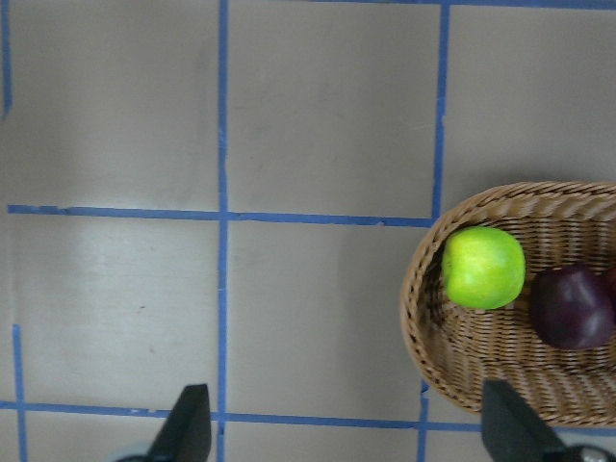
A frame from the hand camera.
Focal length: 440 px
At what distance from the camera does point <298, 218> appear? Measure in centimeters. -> 50.2
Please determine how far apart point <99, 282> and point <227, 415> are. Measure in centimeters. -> 21.7
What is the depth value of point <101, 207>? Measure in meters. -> 0.506
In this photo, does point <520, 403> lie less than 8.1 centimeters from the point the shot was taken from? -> no
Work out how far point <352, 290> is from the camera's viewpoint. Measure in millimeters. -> 509
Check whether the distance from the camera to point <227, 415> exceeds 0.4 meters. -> yes
